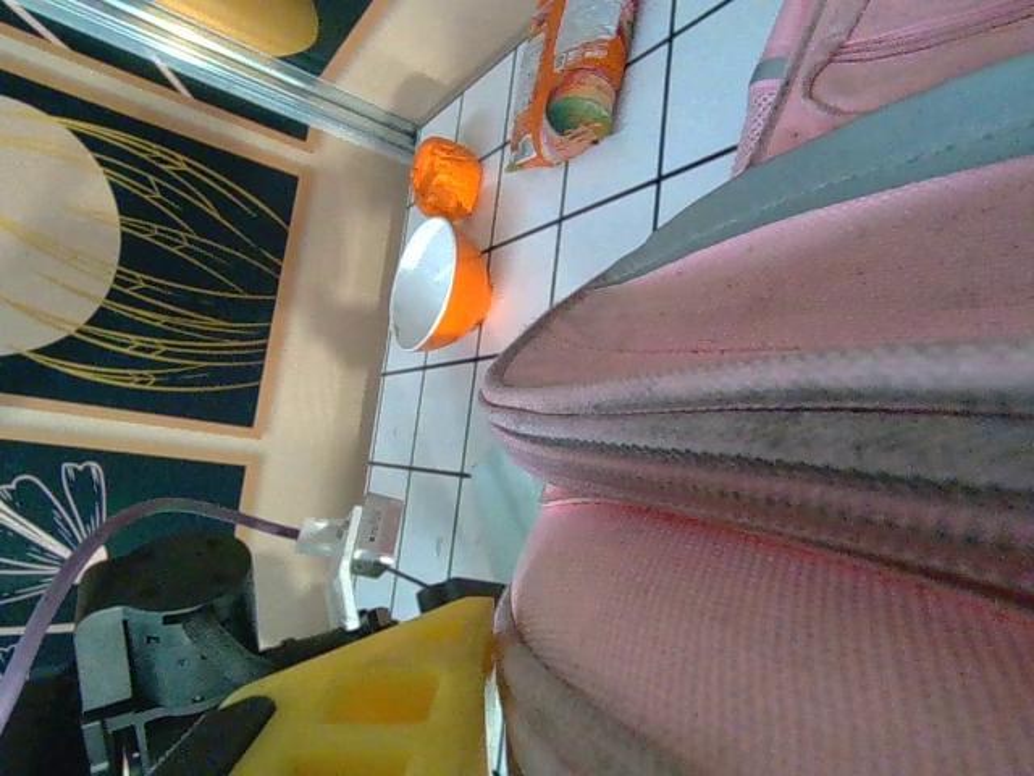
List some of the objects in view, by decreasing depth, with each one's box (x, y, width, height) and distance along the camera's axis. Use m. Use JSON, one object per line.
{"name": "orange bowl", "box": [391, 217, 100, 135], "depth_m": 0.578}
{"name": "orange foil package", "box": [507, 0, 130, 171], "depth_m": 0.452}

